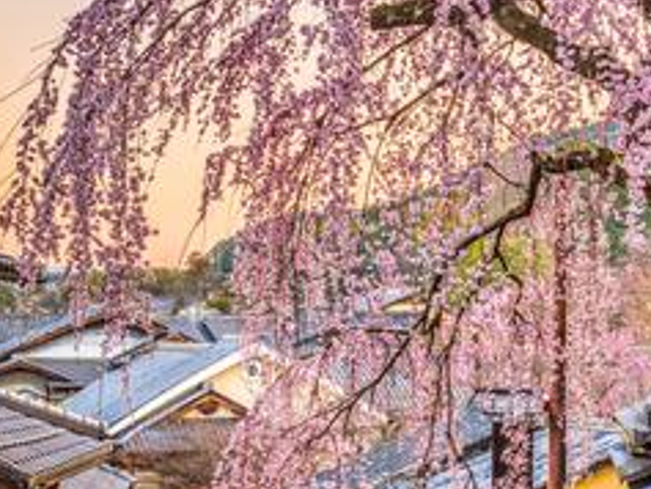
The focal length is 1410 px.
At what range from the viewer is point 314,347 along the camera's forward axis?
13.0 m

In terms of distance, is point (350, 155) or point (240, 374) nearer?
point (350, 155)

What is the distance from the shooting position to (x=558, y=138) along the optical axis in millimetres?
11235

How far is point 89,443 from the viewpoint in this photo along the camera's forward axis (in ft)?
63.1

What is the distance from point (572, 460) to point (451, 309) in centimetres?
997

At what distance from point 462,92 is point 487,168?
27.5 inches

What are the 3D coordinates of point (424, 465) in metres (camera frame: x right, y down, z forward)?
(0.89, 1.98, 12.59)

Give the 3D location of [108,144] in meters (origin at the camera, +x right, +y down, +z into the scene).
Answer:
(-1.37, -0.63, 9.07)

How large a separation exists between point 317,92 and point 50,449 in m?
8.94

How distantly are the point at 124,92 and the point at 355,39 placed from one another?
1.52 m

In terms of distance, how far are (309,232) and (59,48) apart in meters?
2.66

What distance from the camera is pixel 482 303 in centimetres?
1455

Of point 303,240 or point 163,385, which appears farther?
point 163,385

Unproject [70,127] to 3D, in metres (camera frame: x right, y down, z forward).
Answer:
(-1.60, -0.73, 9.00)

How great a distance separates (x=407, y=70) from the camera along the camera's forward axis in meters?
11.0

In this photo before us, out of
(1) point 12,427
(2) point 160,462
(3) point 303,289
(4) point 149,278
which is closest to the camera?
(4) point 149,278

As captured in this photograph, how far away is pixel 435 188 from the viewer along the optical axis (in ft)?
35.3

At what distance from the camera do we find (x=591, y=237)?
12.9 meters

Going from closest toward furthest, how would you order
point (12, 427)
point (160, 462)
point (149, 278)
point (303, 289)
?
point (149, 278) → point (303, 289) → point (12, 427) → point (160, 462)

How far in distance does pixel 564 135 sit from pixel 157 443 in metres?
32.0

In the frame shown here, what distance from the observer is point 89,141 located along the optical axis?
29.4ft

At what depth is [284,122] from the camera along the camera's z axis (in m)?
10.5
